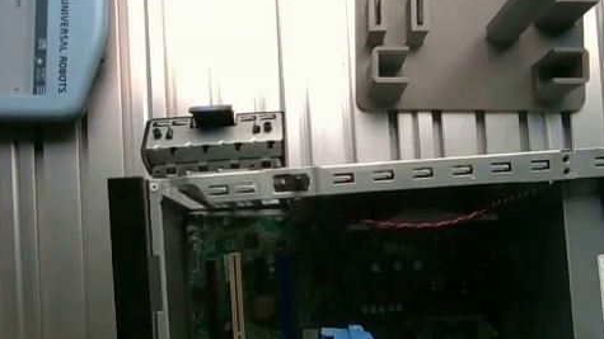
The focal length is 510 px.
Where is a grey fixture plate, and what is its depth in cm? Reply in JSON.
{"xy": [452, 71], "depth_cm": 44.8}
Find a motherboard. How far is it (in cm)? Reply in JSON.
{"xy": [277, 277], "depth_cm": 42.6}
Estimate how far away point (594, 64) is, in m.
0.46
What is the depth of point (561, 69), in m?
0.43
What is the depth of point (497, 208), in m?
0.39
